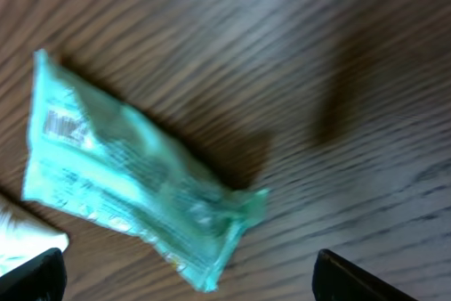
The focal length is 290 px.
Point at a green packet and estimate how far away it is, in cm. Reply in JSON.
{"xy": [114, 173], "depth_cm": 13.0}
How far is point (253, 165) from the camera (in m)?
0.14
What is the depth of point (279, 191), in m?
0.14
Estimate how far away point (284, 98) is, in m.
0.12
